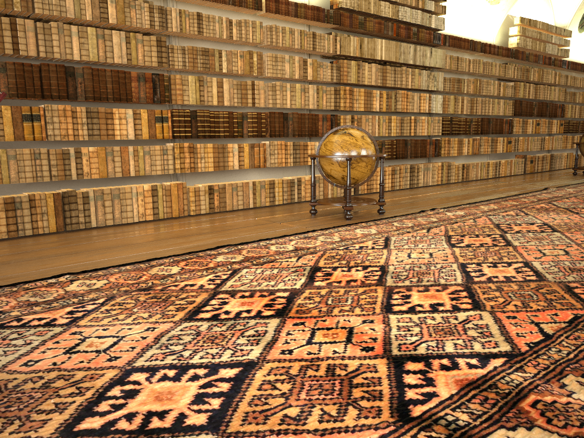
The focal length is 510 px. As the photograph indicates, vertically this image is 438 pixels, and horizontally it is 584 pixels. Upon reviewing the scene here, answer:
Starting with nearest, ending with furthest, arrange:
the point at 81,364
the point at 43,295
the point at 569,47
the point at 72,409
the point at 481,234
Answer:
1. the point at 72,409
2. the point at 81,364
3. the point at 43,295
4. the point at 481,234
5. the point at 569,47

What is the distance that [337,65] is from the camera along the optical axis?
34.7 feet

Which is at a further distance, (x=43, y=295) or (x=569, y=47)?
(x=569, y=47)

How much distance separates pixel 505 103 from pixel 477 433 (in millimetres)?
15231

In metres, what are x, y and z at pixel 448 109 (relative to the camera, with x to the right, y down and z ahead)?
(4.16, -3.19, 13.45)

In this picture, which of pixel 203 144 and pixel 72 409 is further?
pixel 203 144

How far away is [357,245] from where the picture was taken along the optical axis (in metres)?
5.81

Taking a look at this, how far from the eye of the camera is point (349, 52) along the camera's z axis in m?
10.7

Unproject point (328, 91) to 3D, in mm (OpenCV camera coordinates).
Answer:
(751, -2854, 10491)

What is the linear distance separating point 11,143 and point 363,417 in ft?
23.2

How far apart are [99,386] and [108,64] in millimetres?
6387

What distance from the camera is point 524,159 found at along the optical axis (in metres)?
15.8

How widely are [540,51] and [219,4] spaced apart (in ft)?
40.6

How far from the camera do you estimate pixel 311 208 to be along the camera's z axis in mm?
9072

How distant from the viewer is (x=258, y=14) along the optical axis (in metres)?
9.46

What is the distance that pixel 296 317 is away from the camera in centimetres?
349

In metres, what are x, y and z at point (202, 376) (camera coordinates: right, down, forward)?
(-0.47, 0.77, 2.65)

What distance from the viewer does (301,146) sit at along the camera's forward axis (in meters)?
10.2

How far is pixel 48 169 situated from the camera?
7.15m

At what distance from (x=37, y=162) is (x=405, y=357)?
6.14 metres

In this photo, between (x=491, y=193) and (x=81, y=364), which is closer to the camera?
(x=81, y=364)

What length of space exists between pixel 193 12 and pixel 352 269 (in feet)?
18.7

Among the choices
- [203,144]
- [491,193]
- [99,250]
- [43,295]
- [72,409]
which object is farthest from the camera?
[491,193]
